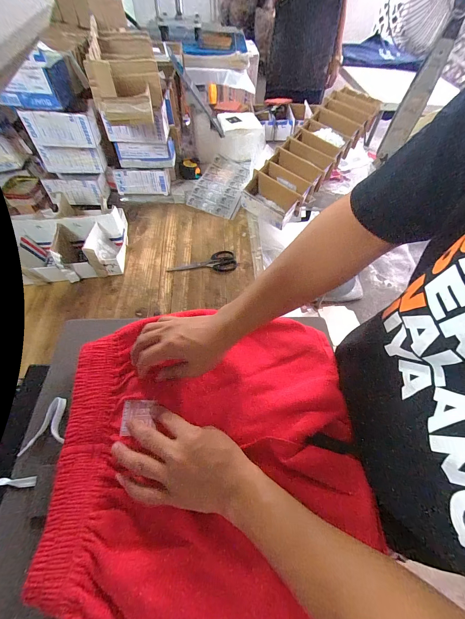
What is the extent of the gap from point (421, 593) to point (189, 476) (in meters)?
0.212

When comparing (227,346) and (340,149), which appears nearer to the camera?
(227,346)

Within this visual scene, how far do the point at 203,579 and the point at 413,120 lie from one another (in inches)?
55.82

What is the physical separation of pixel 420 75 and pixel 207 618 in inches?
56.97

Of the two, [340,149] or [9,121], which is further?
[340,149]

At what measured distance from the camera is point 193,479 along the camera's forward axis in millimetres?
281

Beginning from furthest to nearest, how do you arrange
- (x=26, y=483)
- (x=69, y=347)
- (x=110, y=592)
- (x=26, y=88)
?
1. (x=26, y=88)
2. (x=69, y=347)
3. (x=26, y=483)
4. (x=110, y=592)

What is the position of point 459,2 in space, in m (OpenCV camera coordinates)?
(0.660, -0.895, 0.761)

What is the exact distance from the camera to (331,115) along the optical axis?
900 millimetres

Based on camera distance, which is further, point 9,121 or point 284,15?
point 284,15

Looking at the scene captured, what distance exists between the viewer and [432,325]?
0.727 feet

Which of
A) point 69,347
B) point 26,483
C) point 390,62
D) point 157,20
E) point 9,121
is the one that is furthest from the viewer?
point 390,62

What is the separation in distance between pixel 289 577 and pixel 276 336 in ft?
0.911

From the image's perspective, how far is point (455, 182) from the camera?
227mm

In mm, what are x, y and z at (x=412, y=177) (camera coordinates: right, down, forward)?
(164, -120, 238)

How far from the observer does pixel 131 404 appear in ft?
1.170

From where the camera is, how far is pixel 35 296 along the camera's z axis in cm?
62.6

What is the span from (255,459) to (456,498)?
0.201 metres

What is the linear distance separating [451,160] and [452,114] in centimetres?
3.4

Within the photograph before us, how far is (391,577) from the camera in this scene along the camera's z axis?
213mm

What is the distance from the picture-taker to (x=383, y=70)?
1941 mm

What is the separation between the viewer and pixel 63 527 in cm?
27.7

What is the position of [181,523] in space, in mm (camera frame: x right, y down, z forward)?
(-59, 246, 301)
